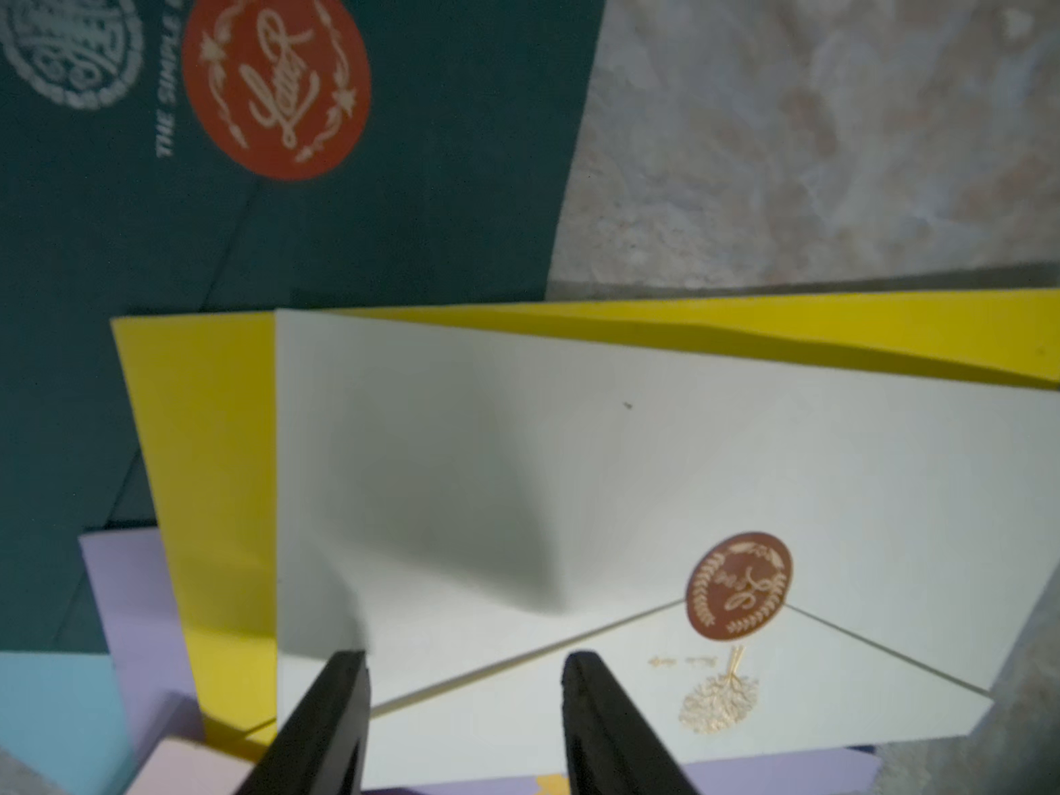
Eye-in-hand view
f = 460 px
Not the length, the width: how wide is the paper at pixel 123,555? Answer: About 1.6cm, judging by the image.
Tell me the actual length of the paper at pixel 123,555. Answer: That's around 5.0cm.
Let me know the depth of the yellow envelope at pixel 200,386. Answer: Maybe 9.3cm.
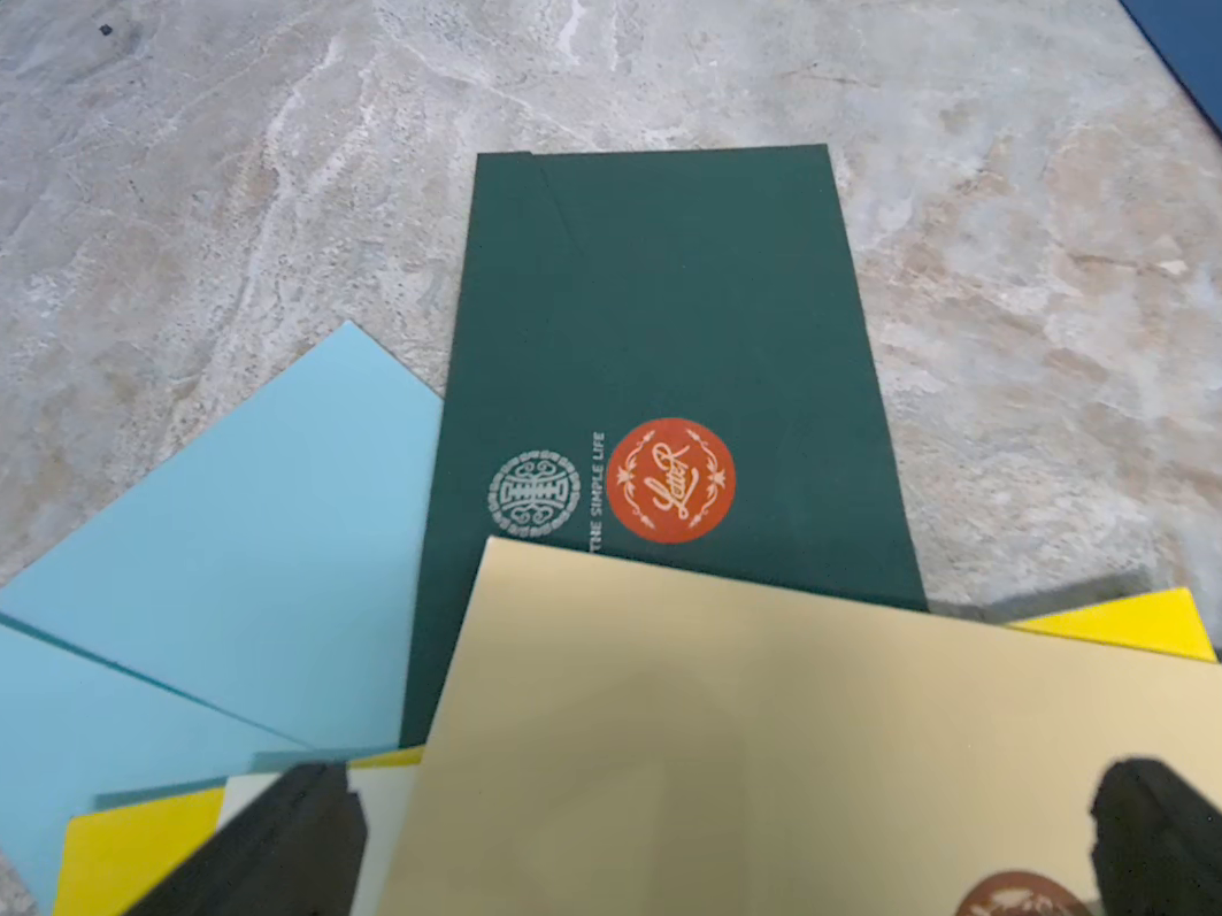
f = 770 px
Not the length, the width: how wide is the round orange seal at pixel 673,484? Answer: About 3.1cm, judging by the image.
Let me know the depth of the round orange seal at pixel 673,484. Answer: Maybe 18.4cm.
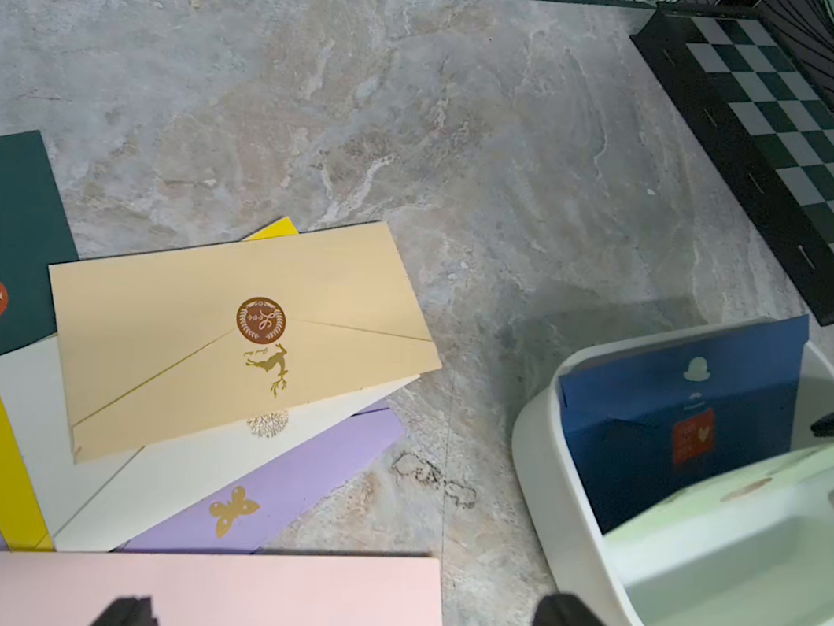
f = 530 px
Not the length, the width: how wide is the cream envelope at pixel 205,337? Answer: About 10.8cm, judging by the image.
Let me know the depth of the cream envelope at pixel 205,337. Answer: Maybe 31.7cm.
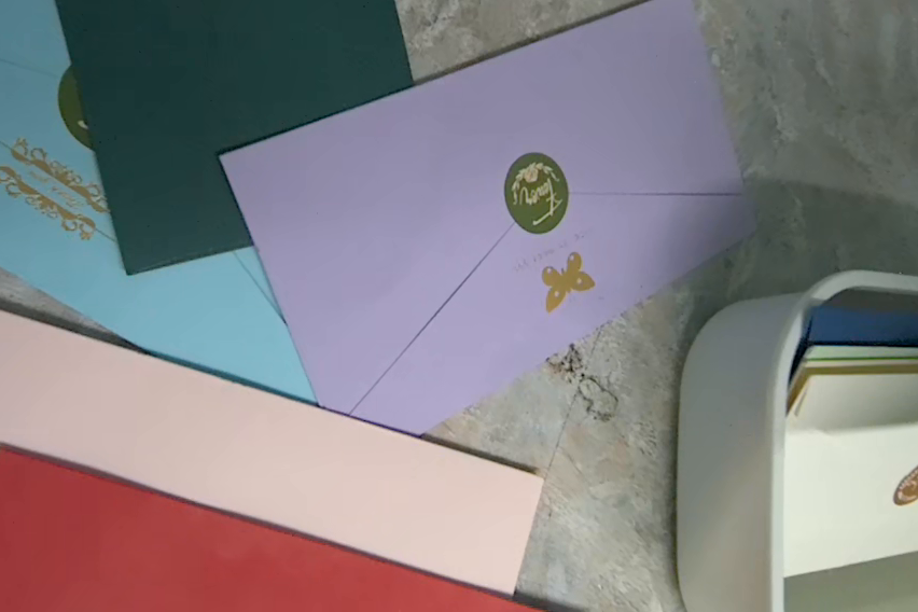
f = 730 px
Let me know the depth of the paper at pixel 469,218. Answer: Maybe 27.5cm.
